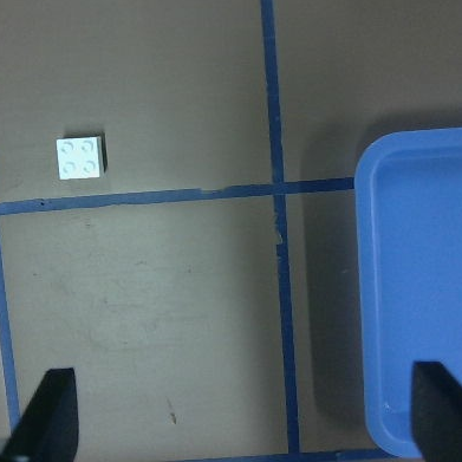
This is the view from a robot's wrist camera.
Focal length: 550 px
Shift needed to aim at the white block located at (79,154), excluding any forward motion? 4.2 inches to the left and 1.9 inches up in the gripper's frame.
In the direction the gripper is pointing, how far off is the white block located at (79,154)? Roughly 11.0 inches ahead of the tips.
